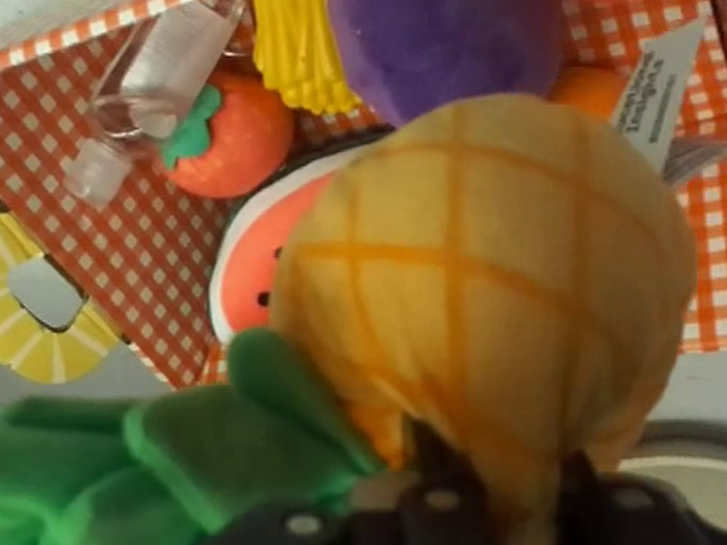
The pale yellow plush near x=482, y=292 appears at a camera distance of 15 cm.
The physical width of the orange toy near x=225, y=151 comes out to 4 cm.
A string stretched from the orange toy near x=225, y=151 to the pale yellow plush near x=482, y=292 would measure 24 cm.
